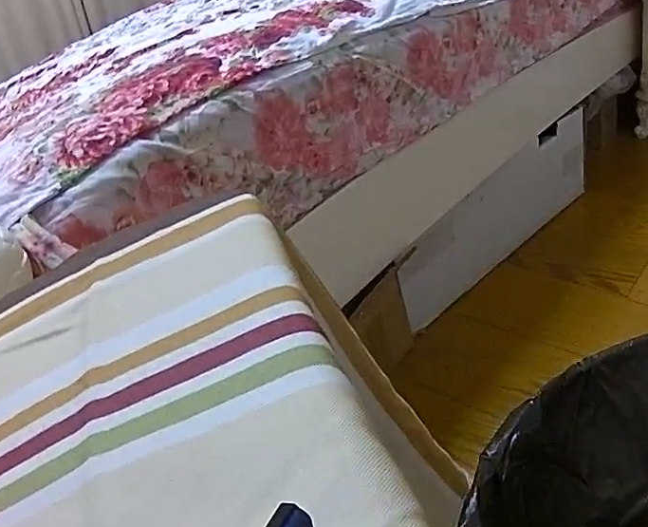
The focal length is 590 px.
Operator: How far does the surface at (294,119) lie from the point of view of this shot?
a) 706 mm b) 390 mm c) 1276 mm
Robot: a) 706 mm
Operator: From this vantage point, how far off is the surface at (519,280)?
a) 1942 mm b) 1171 mm
Robot: b) 1171 mm
Operator: What's the depth to the surface at (594,378)?
a) 129 mm b) 253 mm c) 66 mm d) 495 mm
Robot: b) 253 mm
Operator: Measure the straight-line distance from the surface at (435,28) to the surface at (519,280).
a) 295 mm b) 811 mm c) 579 mm d) 413 mm
Robot: c) 579 mm
Operator: Estimate the distance from the camera to the surface at (464,138).
a) 975 mm b) 249 mm c) 493 mm d) 126 mm
Robot: a) 975 mm
Operator: How far away from the viewer does the surface at (122,404) sit?
a) 1015 mm b) 99 mm c) 468 mm d) 215 mm
Robot: d) 215 mm
